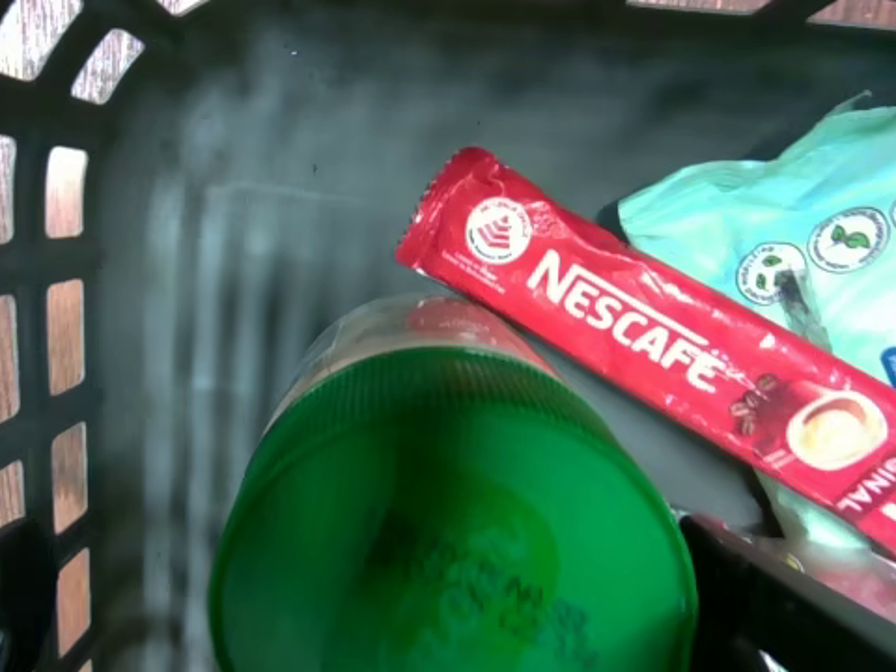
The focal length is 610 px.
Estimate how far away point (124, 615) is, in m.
0.174
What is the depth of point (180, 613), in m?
0.182
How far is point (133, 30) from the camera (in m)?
0.121
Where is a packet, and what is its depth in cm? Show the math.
Position in the image: (801, 417)
Edges: (678, 418), (744, 308)
Size in pixels = sqrt((744 - 678)^2 + (418 - 308)^2) = 128 px
Actual size: about 2.8 cm
Depth = focal length * actual size / size in pixels = 610 * 2.8 / 128 = 13.3 cm
